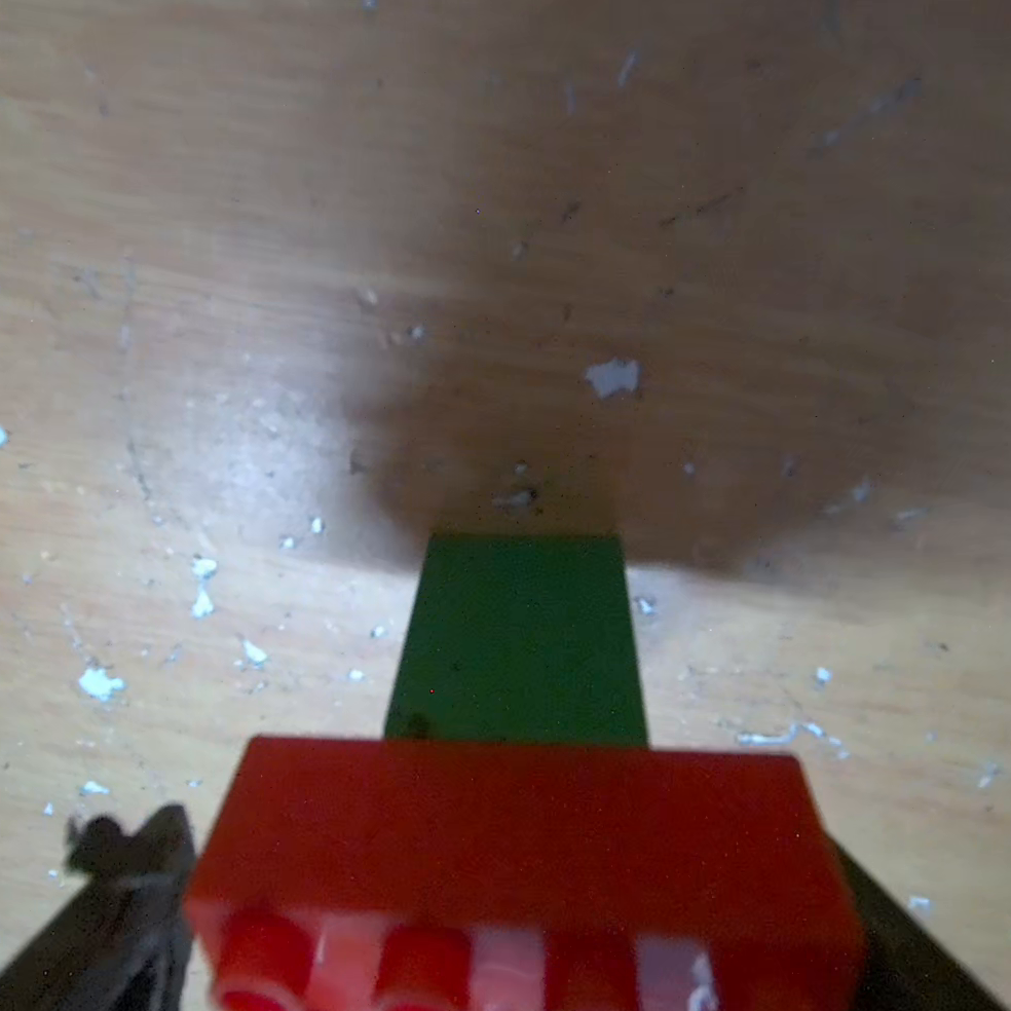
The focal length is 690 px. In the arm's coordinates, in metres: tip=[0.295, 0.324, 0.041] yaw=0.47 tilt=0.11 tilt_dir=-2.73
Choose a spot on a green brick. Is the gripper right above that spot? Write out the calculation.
Green brick: at (517, 666)
Spot straight below the gripper: (480, 658)
Offset right in the picture ≈ 0.007 m
Offset up in the picture ≈ 0.022 m
Picture right, in the arm's axes = (cos(yaw), sin(yaw)) = (cos(0.47), sin(0.47)) = (0.892, 0.453)
Picture up, in the arm's axes = (-sin(yaw), cos(yaw)) = (-0.453, 0.892)
Move = offset right * picture right + offset up * picture up = 0.007 * (0.892, 0.453) + 0.022 * (-0.453, 0.892) = (-0.004, 0.023) m
Target = tip + move = (0.295, 0.324) + (-0.004, 0.023) = (0.291, 0.347) m
Length of the move = sqrt((-0.004)^2 + 0.023^2) = 0.023 m
Lined up (within 0.02 m)? 0.023 >= 0.02, so no
